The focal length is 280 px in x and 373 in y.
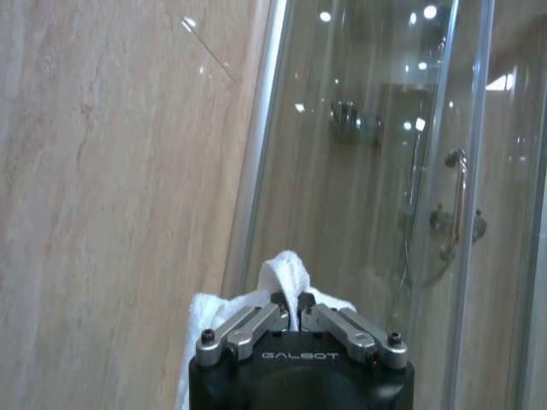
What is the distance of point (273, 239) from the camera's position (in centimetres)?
60.5

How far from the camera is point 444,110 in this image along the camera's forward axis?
61.4 centimetres

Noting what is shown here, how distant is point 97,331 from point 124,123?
0.192 meters

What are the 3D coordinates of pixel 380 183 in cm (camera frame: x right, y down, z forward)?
(22.7, -4.0, 61.3)

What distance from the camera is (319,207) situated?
24.81 inches

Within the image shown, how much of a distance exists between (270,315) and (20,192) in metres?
0.262

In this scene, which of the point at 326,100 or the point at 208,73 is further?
the point at 326,100

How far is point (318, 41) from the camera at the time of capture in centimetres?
65.6

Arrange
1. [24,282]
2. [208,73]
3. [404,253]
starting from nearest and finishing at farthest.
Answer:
[24,282]
[208,73]
[404,253]

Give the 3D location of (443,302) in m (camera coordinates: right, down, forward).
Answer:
(0.354, 0.153, 0.593)

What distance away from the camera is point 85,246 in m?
0.310

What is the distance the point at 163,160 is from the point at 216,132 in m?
0.120

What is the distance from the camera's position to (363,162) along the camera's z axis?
62.3 cm

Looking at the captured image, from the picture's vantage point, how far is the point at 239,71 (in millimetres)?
531

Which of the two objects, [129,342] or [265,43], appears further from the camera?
[265,43]

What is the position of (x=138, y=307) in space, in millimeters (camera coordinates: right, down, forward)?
(-191, 103, 380)

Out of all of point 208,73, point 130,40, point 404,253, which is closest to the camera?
point 130,40

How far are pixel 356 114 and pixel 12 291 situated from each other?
1.992 ft

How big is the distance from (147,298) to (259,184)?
0.935ft

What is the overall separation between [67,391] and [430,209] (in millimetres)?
650

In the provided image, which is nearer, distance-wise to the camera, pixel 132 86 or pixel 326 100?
pixel 132 86

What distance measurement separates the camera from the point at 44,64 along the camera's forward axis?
26.2 cm

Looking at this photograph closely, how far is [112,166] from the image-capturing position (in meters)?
0.328
